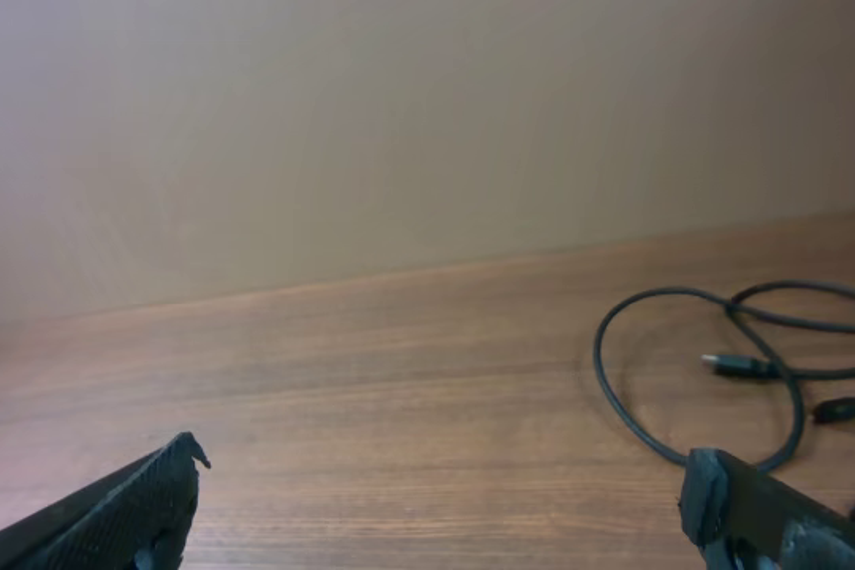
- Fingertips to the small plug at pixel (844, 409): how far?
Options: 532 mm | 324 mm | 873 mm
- 324 mm
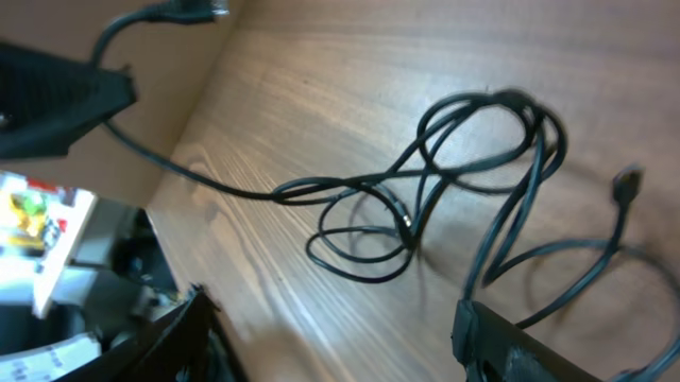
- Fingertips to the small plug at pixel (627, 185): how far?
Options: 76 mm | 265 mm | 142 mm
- 265 mm
